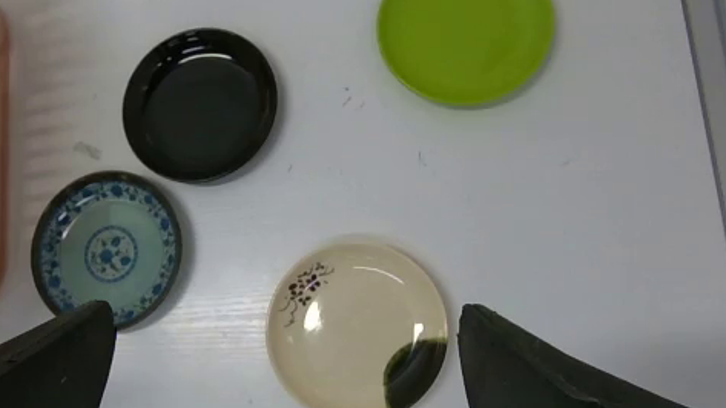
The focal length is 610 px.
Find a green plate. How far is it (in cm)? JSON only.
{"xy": [465, 17], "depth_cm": 53.8}
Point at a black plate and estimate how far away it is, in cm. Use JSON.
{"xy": [198, 105], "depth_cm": 56.9}
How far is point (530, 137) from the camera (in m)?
0.517
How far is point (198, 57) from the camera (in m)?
0.575
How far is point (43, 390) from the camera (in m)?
0.111
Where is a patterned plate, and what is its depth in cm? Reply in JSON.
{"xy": [106, 236], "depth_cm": 56.9}
